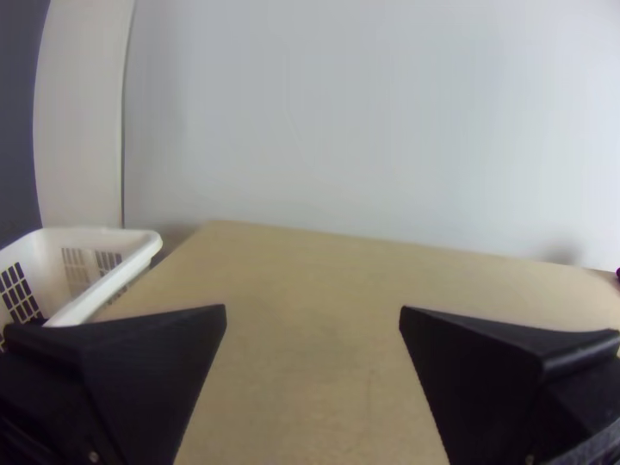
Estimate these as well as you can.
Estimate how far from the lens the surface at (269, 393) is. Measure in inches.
8.0 in.
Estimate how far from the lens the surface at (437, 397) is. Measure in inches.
3.0 in.
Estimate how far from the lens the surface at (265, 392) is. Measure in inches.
8.0 in.
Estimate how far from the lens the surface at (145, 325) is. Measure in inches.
2.5 in.
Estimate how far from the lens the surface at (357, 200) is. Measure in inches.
25.9 in.
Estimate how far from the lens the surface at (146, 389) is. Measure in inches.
2.2 in.
